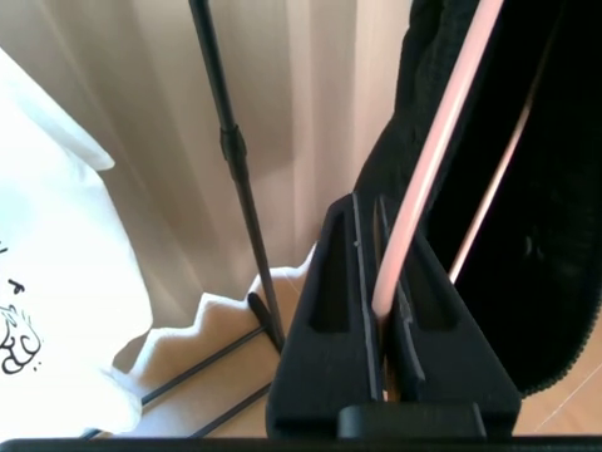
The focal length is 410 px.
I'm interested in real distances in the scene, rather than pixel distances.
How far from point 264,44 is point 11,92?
0.401 metres

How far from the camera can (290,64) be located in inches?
31.56

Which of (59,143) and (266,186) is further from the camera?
(266,186)

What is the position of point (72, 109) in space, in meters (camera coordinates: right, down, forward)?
(-0.356, -0.182, 0.678)

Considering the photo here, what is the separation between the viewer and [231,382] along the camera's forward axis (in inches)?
47.38

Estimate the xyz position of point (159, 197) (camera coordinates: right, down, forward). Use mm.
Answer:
(-304, -62, 930)

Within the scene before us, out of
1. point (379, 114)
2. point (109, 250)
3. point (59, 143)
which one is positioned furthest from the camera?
point (379, 114)

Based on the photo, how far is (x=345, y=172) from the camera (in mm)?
1137

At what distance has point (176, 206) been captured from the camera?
3.153ft

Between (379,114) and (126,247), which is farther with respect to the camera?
(379,114)

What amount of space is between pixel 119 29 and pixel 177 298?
749mm

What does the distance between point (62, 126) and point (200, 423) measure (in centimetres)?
87.5

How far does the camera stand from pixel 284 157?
0.982 m

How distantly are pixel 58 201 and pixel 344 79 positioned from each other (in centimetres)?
59.2

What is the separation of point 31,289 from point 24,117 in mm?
263

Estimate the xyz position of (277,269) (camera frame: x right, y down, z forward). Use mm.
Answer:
(-72, 144, 1387)

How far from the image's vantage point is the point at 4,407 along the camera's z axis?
0.560 meters

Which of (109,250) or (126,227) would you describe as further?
(126,227)

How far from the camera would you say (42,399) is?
2.000ft

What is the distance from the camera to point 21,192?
0.567 metres

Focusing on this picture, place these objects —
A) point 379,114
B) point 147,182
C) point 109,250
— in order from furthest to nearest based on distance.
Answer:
point 379,114 → point 147,182 → point 109,250

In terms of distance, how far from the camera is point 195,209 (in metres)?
0.977

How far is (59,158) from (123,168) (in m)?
0.255
